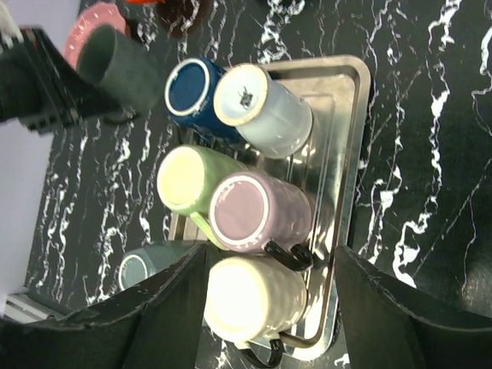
> Which side of the green mug near (x=191, y=171) would I tap, right or left as seen in the image, to move it closer to the white mug near (x=270, y=117)?
Left
> With image rows numbered from the top starting at zero, is the row number of the dark blue mug near (x=191, y=85) larger than that of the green mug near (x=191, y=171)?
No
> Using pixel coordinates with the origin at the top-left corner, does the green mug near (x=191, y=171) have a smaller x value than the white mug near (x=270, y=117)?
Yes
> If a gradient fades the image to black at its top edge, which of the green mug near (x=191, y=171) or the dark blue mug near (x=191, y=85) would be dimmed more?
The dark blue mug
